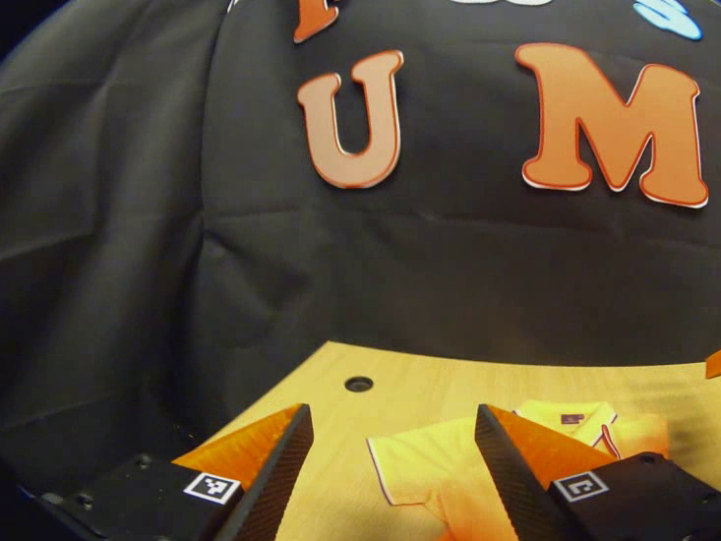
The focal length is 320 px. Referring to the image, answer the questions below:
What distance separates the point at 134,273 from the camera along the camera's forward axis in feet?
1.968

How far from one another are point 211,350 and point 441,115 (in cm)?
84.2

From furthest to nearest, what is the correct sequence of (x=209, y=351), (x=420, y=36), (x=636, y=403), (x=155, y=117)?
(x=209, y=351) > (x=155, y=117) > (x=420, y=36) > (x=636, y=403)

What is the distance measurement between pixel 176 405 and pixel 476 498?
0.783 metres

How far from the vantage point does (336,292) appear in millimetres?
709

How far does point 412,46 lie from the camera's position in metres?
0.458

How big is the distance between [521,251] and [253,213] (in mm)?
603

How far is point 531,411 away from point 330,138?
2.252 feet

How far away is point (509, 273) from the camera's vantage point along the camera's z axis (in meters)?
0.530

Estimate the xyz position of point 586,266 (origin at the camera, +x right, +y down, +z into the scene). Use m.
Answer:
(0.401, -0.010, 0.457)

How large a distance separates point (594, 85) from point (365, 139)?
45.4 centimetres

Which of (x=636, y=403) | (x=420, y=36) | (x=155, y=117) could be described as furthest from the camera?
(x=155, y=117)

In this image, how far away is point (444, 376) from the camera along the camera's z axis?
0.569 metres

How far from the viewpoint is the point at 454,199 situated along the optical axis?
529mm

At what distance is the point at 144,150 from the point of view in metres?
0.578

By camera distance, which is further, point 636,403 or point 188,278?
point 188,278

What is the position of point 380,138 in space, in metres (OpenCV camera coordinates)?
(0.032, -0.286, 0.550)

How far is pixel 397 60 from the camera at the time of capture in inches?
18.65

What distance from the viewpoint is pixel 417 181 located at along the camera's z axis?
0.548 meters

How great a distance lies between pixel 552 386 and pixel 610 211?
0.375 m

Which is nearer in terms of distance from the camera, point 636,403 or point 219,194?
point 636,403

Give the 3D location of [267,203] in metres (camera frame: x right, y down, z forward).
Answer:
(-0.222, -0.179, 0.704)

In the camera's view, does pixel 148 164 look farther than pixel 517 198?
Yes
